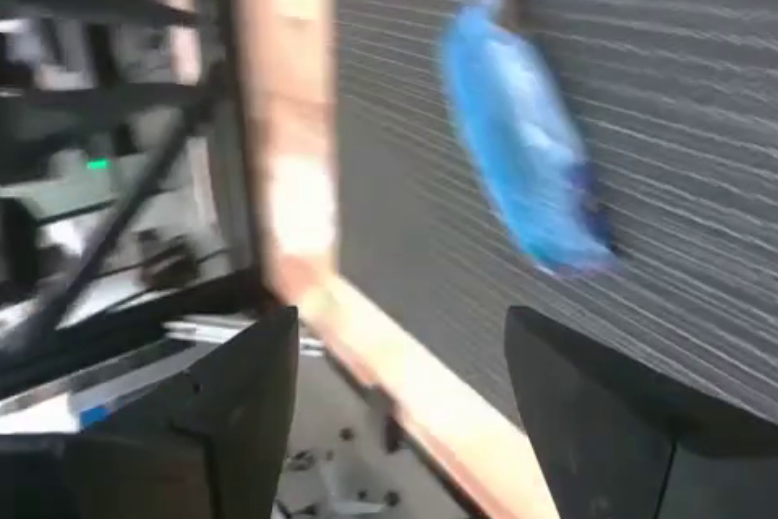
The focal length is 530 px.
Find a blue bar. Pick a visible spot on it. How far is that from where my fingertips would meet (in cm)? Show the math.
Where the fingertips would meet: at (403, 326), depth ≈ 10.9 cm
Blue bar: at (522, 137), depth ≈ 20.2 cm
Ahead = object depth − fingertip depth = 20.2 − 10.9 = 9.3 cm
Right of the fingertips ≈ 5.5 cm
Down from the fingertips ≈ -5.7 cm
Straight-line distance = √(ahead² + right² + down²) = √(9.3² + 5.5² + (-5.7)²) = 12.2 cm
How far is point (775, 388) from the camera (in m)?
0.171
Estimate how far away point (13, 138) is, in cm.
18.1
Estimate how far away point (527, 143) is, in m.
0.202
